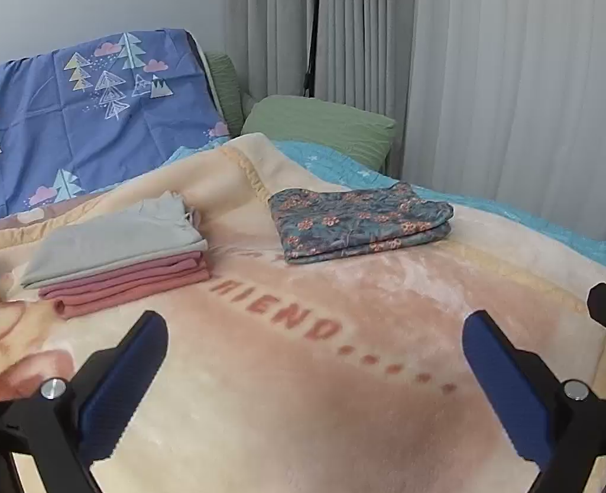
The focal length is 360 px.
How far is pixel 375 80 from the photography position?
981mm

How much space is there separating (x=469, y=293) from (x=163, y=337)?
1.049 ft

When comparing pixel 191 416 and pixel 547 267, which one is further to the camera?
pixel 547 267

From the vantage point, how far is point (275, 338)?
0.998 ft

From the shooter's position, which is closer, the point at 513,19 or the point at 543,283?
the point at 543,283

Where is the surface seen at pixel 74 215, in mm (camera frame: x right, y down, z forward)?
(-449, -50, 604)

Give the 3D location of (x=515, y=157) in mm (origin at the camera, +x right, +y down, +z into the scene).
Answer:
(544, -215, 786)

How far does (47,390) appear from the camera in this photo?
0.208 ft

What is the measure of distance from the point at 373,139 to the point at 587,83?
570mm

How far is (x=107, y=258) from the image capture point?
355mm

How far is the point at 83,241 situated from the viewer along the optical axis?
39.1 centimetres

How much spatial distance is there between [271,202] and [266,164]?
0.130 metres

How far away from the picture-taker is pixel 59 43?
0.907 m

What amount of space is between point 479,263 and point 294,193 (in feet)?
1.203

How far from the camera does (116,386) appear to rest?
0.075m

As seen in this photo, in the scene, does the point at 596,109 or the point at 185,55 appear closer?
the point at 596,109

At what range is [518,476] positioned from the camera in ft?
0.575

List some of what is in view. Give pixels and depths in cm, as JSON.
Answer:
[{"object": "folded floral garment", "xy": [357, 222], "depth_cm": 43.9}, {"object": "peach fleece blanket", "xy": [313, 426], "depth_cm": 23.5}, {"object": "green pillow", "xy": [319, 121], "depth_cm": 96.5}, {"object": "blue tree-print sheet", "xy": [18, 124], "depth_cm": 75.0}]
